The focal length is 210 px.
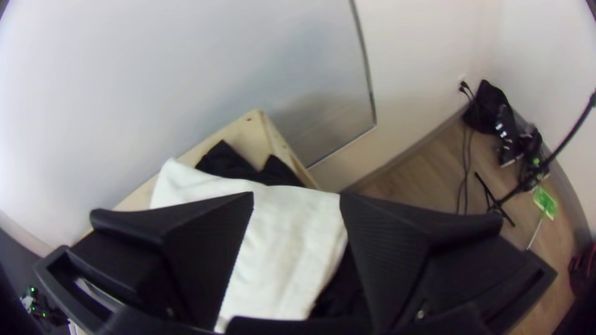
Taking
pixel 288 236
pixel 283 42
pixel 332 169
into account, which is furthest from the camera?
pixel 332 169

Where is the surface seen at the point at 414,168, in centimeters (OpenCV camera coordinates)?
(63.3, 14.3, 104.1)

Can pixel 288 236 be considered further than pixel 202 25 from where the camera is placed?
No

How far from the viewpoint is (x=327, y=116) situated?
59.6 cm

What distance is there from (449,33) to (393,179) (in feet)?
2.56

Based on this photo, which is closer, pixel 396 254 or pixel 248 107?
pixel 396 254

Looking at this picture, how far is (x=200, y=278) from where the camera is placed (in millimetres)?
55

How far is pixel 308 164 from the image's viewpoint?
0.72m

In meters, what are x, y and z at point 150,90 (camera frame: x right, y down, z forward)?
(-0.298, -0.105, 0.345)

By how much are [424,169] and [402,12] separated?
0.87m

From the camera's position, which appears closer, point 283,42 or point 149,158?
point 283,42

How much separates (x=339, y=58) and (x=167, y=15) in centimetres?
38.3

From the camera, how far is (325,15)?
1.264 feet

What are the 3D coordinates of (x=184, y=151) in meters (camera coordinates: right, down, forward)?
(-0.282, 0.022, 0.475)

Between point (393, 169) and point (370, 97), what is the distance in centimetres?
62.6

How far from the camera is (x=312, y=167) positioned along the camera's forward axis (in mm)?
752

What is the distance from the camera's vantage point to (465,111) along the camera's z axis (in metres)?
1.01

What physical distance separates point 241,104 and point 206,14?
21.6 centimetres

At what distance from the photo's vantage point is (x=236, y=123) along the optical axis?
389 millimetres

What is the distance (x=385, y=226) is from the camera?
0.06m

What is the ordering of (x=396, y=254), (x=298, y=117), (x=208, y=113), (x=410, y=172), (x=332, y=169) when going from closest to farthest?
(x=396, y=254), (x=208, y=113), (x=298, y=117), (x=332, y=169), (x=410, y=172)

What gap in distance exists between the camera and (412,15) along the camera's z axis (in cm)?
43.9

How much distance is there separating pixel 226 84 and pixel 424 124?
866mm
